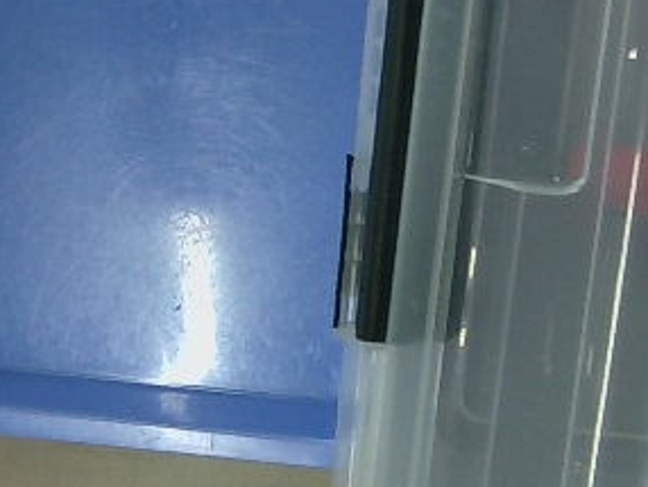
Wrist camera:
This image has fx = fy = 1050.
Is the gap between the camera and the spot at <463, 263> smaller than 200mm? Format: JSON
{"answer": false}
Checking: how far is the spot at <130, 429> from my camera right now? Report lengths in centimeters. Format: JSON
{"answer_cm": 47.9}
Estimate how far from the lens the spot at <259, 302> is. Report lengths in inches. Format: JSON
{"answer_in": 19.4}
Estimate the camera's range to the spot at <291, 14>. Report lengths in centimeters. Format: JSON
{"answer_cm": 47.9}
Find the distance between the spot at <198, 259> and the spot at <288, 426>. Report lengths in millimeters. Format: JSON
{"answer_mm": 88}
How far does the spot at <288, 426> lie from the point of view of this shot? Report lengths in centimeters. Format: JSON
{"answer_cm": 48.0}
